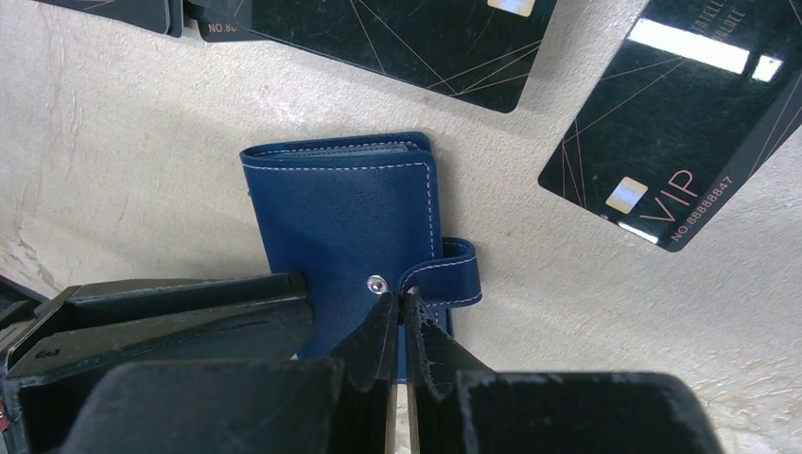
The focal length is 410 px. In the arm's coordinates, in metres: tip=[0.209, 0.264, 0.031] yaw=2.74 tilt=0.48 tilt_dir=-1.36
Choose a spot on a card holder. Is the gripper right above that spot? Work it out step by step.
Card holder: pixel (343, 191)
Spot straight below the gripper: (421, 271)
Error right in the picture ≈ -0.024 m
Error up in the picture ≈ 0.039 m
Picture right, in the arm's axes = (cos(yaw), sin(yaw)) = (cos(2.74), sin(2.74)) = (-0.920, 0.391)
Picture up, in the arm's axes = (-sin(yaw), cos(yaw)) = (-0.391, -0.920)
Move = error right * picture right + error up * picture up = -0.024 * (-0.920, 0.391) + 0.039 * (-0.391, -0.920) = (0.007, -0.045) m
New position = tip + move = (0.209, 0.264) + (0.007, -0.045) = (0.216, 0.219) m
Distance to move = sqrt(0.007^2 + (-0.045)^2) = 0.046 m
Lined up (within 0.02 m)? 0.046 >= 0.02, so no
